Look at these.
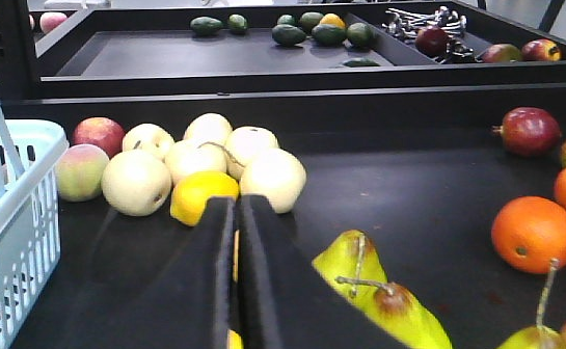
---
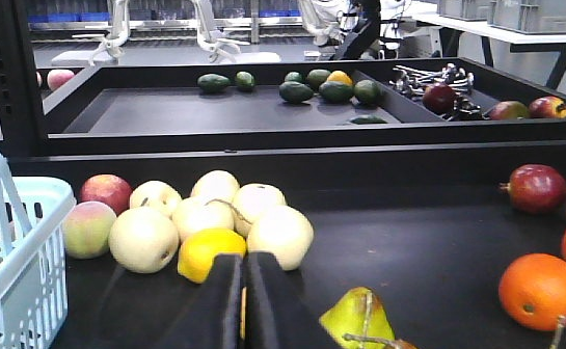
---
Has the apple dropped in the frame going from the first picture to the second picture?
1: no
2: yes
2
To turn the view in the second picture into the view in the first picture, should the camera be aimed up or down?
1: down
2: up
1
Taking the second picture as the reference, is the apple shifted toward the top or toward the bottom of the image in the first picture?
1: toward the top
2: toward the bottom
1
